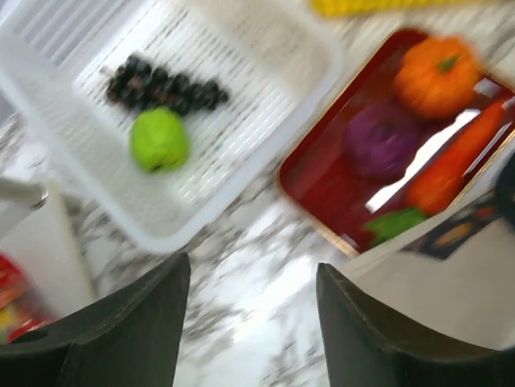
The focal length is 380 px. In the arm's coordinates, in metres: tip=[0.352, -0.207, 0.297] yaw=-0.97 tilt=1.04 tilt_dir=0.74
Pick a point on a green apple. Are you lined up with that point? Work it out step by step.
Green apple: pixel (158, 140)
Spot straight below the gripper: (319, 277)
Gap right in the image ≈ -0.157 m
Gap up in the image ≈ 0.144 m
Image right, in the arm's axes = (cos(yaw), sin(yaw)) = (cos(-0.97), sin(-0.97)) = (0.565, -0.825)
Image up, in the arm's axes = (-sin(yaw), cos(yaw)) = (0.825, 0.565)
Move = gap right · image right + gap up · image up = -0.157 · (0.565, -0.825) + 0.144 · (0.825, 0.565) = (0.030, 0.211) m
Goal = tip + move = (0.352, -0.207) + (0.030, 0.211) = (0.382, 0.004) m
Length of the move = √(0.030² + 0.211²) = 0.213 m
Lined up (within 0.02 m)? 0.213 ≥ 0.02, so no
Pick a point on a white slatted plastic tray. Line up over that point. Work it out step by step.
White slatted plastic tray: pixel (242, 54)
Spot straight below the gripper: (319, 277)
Gap right in the image ≈ -0.084 m
Gap up in the image ≈ 0.271 m
Image right, in the arm's axes = (cos(yaw), sin(yaw)) = (cos(-0.97), sin(-0.97)) = (0.565, -0.825)
Image up, in the arm's axes = (-sin(yaw), cos(yaw)) = (0.825, 0.565)
Move = gap right · image right + gap up · image up = -0.084 · (0.565, -0.825) + 0.271 · (0.825, 0.565) = (0.176, 0.222) m
Goal = tip + move = (0.352, -0.207) + (0.176, 0.222) = (0.528, 0.015) m
Length of the move = √(0.176² + 0.222²) = 0.283 m
Lined up already (within 0.02 m)? 0.283 ≥ 0.02, so no
